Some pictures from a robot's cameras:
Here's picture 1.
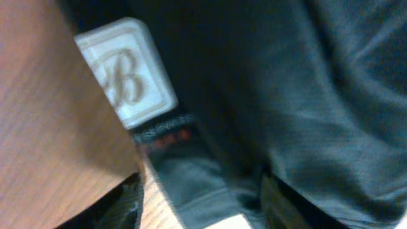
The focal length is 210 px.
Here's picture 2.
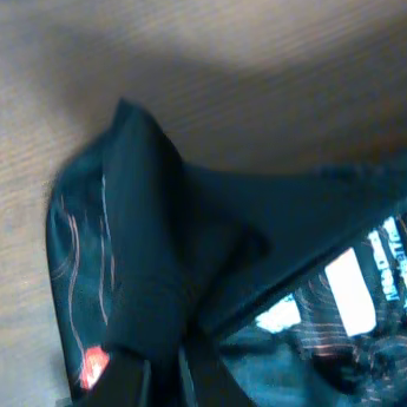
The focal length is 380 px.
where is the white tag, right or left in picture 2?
right
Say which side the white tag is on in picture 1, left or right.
left
